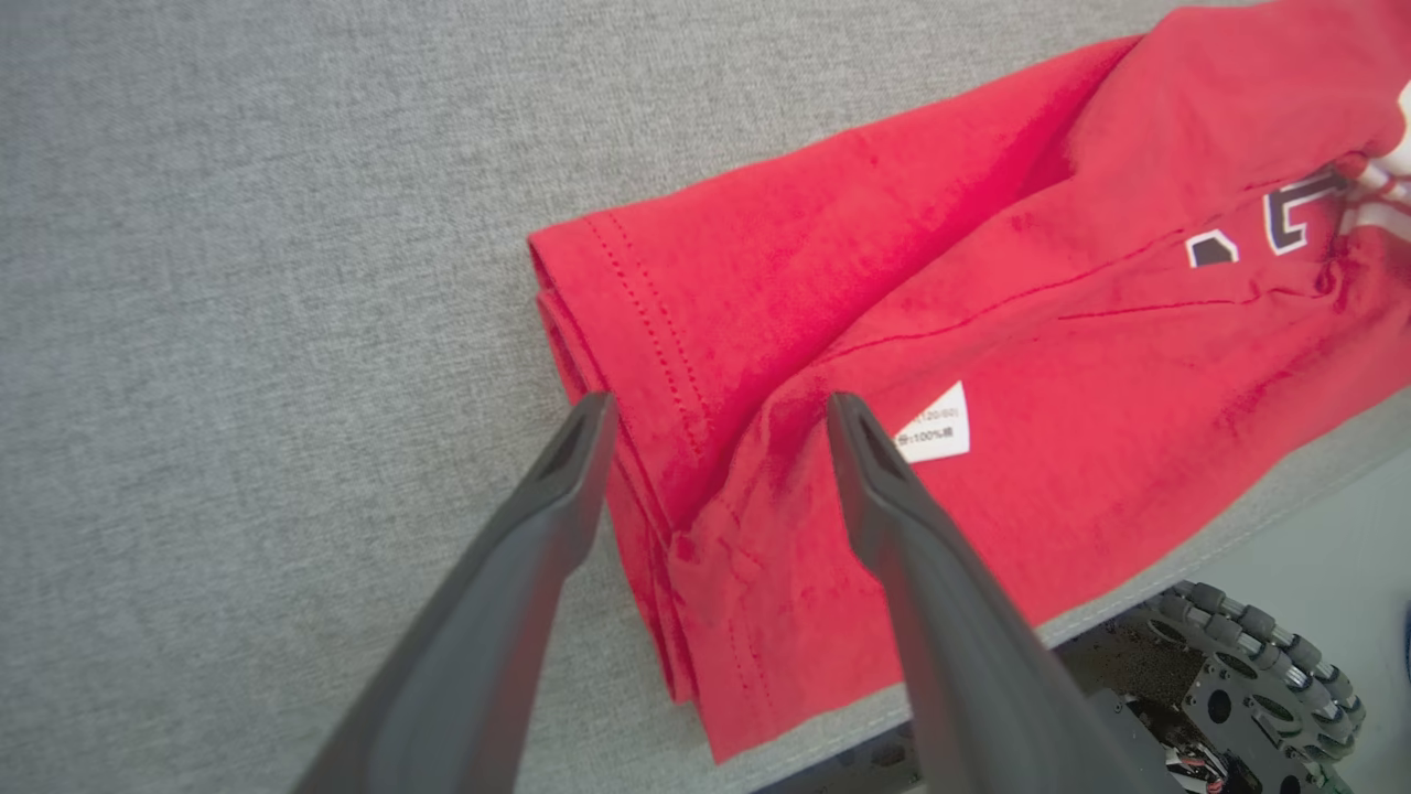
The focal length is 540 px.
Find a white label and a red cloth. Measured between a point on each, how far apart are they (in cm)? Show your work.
White label: pixel (933, 439), depth ≈ 14.3 cm
Red cloth: pixel (957, 246), depth ≈ 12.7 cm
Offset across the image ≈ 4.8 cm
Depth offset = 14.3 - 12.7 = 1.6 cm
Total distance = √(offset across the image² + depth offset²) = √(4.8² + 1.6²) = 5.1 cm
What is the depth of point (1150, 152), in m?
0.141
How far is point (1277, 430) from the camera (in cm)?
16.3
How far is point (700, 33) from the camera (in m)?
0.143
